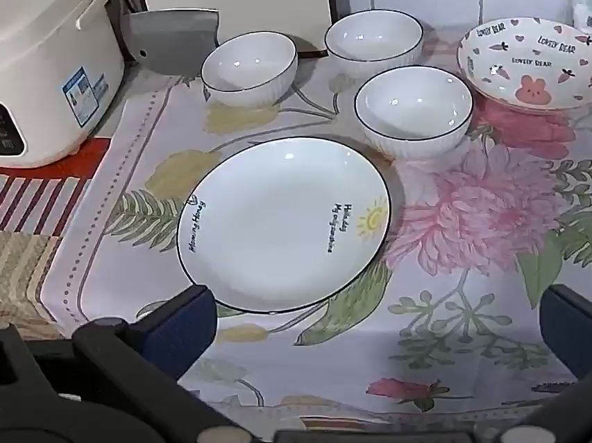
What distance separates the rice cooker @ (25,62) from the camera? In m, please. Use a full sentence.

Looking through the camera, the rice cooker @ (25,62) is about 0.480 m away.

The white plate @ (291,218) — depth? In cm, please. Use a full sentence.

Looking through the camera, the white plate @ (291,218) is about 50.3 cm away.

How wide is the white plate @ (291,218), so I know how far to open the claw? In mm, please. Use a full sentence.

The breadth of the white plate @ (291,218) is about 205 mm.

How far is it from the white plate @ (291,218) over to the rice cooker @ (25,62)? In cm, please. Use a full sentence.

The white plate @ (291,218) and the rice cooker @ (25,62) are 35.5 cm apart.

